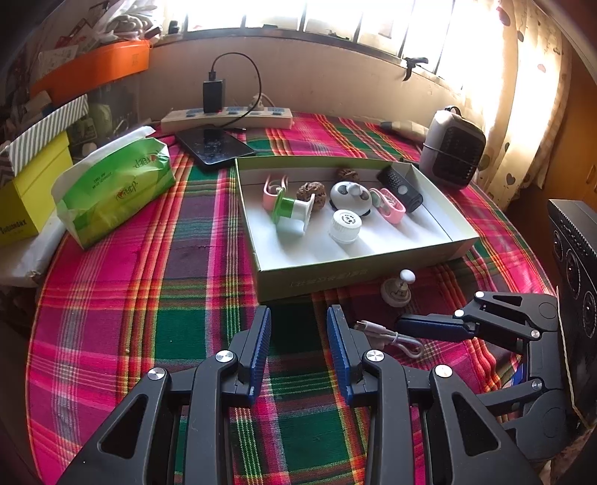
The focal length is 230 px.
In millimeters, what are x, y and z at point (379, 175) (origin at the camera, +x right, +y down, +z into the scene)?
(107, -103, 278)

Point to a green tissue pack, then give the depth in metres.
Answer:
(116, 187), 0.166 metres

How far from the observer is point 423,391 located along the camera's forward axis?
6.1 centimetres

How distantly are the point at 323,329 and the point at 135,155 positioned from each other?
9.82 inches

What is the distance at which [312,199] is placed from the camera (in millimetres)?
184

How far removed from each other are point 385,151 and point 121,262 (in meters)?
0.456

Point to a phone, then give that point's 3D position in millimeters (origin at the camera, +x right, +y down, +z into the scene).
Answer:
(215, 146), at (-117, -151, 284)

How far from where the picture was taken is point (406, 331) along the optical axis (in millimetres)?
148

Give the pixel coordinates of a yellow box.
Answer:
[29, 197]

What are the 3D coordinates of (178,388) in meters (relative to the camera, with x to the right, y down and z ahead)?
(-0.042, 0.048, 0.063)

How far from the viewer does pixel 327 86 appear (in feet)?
1.533

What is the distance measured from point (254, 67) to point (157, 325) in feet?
1.837

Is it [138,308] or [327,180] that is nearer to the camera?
[138,308]

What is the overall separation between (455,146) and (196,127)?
44.8cm

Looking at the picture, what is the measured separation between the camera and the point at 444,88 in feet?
1.528

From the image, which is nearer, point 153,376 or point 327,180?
point 153,376

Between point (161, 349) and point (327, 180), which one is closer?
point (161, 349)

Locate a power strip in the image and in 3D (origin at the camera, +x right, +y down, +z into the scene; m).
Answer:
(226,115), at (-0.129, -0.250, 0.348)

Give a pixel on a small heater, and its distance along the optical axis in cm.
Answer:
(453, 148), 28.4 cm

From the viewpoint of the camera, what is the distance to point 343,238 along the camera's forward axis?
0.200m

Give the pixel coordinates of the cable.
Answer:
(391, 336)

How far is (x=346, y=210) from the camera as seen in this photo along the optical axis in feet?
0.678

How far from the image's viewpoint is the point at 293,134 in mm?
373
